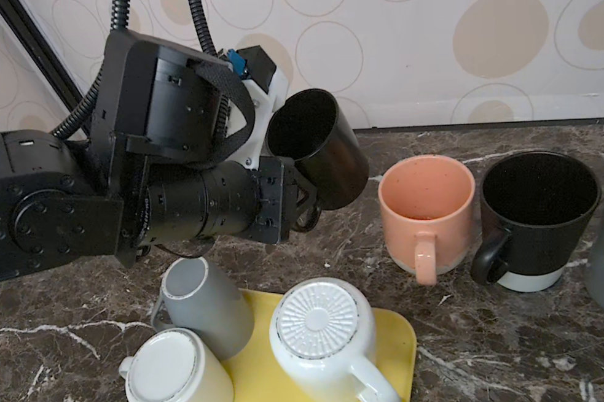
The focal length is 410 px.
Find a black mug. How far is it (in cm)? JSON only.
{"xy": [542, 193], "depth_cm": 39.3}
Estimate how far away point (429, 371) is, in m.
0.39
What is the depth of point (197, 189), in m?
0.29
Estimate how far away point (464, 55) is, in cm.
55.1
